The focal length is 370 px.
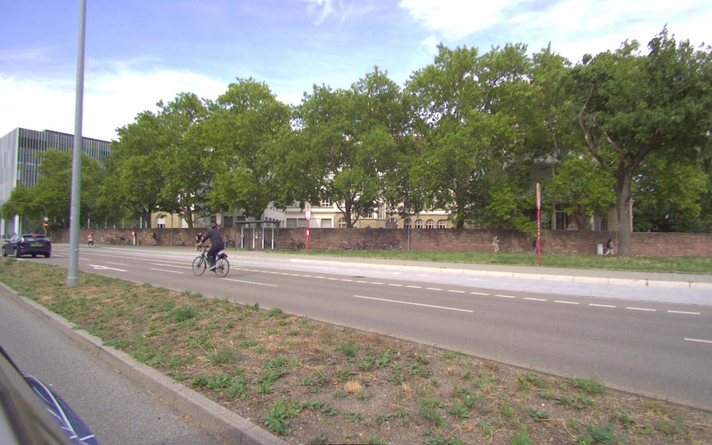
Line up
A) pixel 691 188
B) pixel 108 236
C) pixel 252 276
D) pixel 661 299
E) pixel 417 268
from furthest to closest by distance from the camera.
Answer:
pixel 108 236 > pixel 691 188 > pixel 417 268 > pixel 252 276 > pixel 661 299

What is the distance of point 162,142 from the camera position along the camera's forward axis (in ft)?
136

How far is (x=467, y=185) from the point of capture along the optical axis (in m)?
37.5

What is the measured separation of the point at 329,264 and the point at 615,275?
12.8m

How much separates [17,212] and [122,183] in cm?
3121

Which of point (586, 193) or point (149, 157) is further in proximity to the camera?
point (149, 157)

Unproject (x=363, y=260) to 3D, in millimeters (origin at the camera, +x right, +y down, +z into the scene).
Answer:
(806, 2291, 22126)

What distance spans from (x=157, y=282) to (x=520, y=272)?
13.4 m

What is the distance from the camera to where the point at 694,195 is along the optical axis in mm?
34145

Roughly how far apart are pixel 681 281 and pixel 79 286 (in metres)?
17.2

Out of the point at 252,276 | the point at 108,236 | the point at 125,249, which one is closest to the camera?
the point at 252,276

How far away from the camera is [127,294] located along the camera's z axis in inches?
332

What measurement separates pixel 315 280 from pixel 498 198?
2275 centimetres

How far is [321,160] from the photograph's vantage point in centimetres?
3459

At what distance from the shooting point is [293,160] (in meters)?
32.3

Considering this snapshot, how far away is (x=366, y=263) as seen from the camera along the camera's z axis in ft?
65.9

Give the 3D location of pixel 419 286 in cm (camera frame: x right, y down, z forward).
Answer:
(231, 212, 1244)

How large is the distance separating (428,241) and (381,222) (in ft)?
103

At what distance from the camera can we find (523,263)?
1747cm

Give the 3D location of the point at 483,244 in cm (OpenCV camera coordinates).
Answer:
(1258, 214, 3514)

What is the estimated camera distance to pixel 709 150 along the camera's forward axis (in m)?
15.9

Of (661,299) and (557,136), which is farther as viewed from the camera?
(557,136)

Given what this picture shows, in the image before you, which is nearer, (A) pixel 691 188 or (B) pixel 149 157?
(A) pixel 691 188
